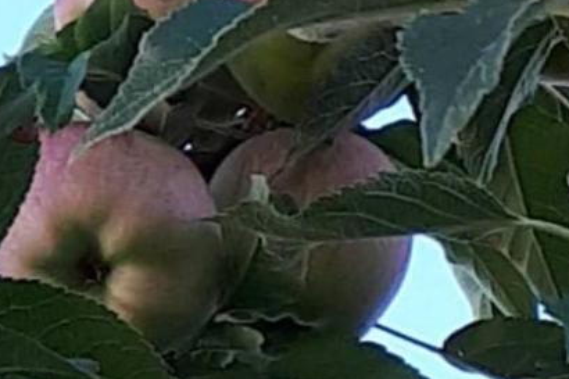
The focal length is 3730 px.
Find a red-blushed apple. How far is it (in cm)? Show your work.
Location: (121, 232)
Opposite edges: (34, 175), (218, 295)
Size in pixels = √((218 − 34)² + (295 − 175)²) = 220 px
Real size ≈ 5.9 cm
Depth = focal length × real size / size in pixels = 3730 × 5.9 / 220 = 100.0 cm
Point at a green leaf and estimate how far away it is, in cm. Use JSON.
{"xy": [324, 6], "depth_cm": 82.4}
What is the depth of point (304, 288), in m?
0.987
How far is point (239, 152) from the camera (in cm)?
102.7
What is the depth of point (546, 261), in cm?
100.3
